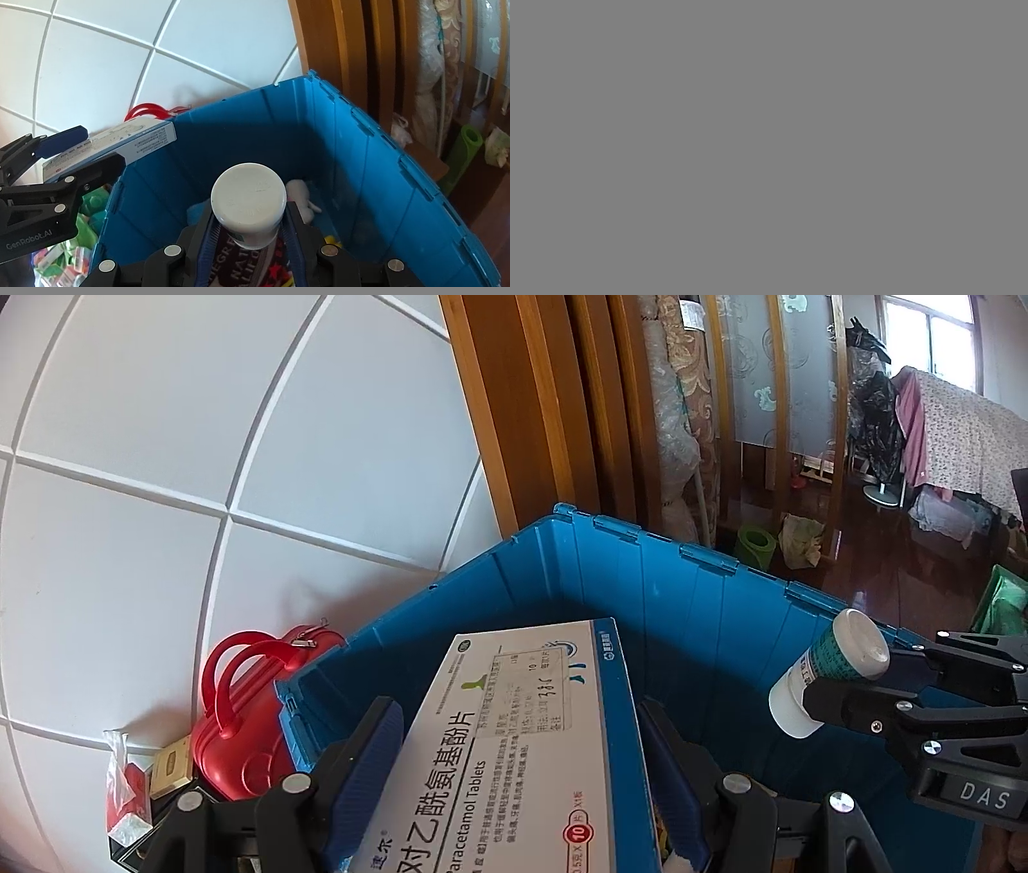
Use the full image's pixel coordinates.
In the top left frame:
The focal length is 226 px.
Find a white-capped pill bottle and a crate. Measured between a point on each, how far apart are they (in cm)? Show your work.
White-capped pill bottle: at (249, 203), depth: about 9.7 cm
Crate: at (384, 177), depth: about 25.0 cm
Offset across the image: about 17.1 cm
Depth offset = 25.0 - 9.7 = 15.3 cm
Distance = sqrt(offset across the image^2 + depth offset^2) = sqrt(17.1^2 + 15.3^2) = 22.9 cm
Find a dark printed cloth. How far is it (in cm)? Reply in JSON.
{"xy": [249, 275], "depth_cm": 35.1}
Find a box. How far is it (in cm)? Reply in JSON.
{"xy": [117, 147], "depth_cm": 14.7}
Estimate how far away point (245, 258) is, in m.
0.371
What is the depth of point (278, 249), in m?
0.401
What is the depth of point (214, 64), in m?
0.687
